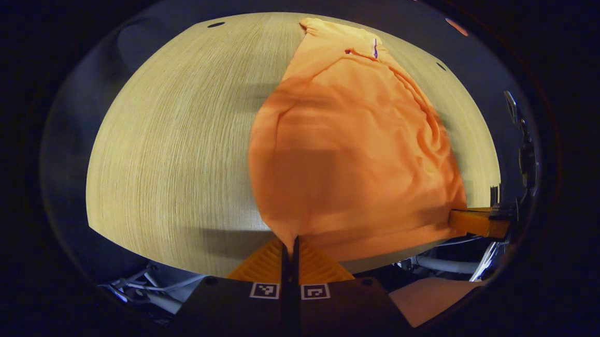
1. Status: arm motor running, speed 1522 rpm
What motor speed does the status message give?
The status message gives a motor speed of 1522 rpm.
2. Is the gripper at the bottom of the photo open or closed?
The gripper looks closed, with its fingers close together.
3. Which of these two is further from the camera: pixel (411, 252), pixel (154, 199)?
Pixel (411, 252).
4. Estimate the camera's range to the wooden table located at (176, 151).
~153 millimeters.
5. Please identify which of pixel (289, 76) and pixel (356, 271) is nearest the camera.
Pixel (356, 271).
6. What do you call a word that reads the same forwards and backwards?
A palindrome
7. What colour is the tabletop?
Light wood brown
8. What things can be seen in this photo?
There is an orange piece of clothing on a wooden table, gripper fingers with black and white markers, and some cables.
9. distance from the orange shirt located at (352, 157) to the wooden table located at (176, 151)?
~201 millimeters.
